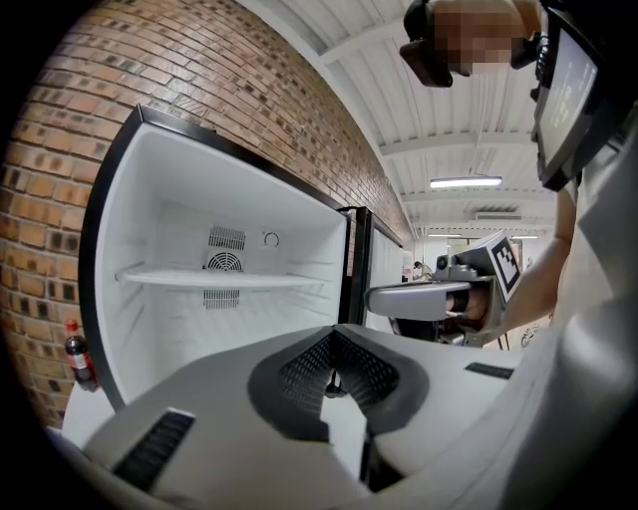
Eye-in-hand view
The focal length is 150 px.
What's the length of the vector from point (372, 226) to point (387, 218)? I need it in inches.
My estimate is 73.7 in.
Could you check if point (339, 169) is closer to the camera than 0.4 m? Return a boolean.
false
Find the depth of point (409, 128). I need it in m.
Around 1.488 m.
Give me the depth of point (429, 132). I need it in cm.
Around 144.2 cm.
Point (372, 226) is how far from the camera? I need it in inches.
13.3 in or so.
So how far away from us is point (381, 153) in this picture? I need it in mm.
Looks like 1721 mm.
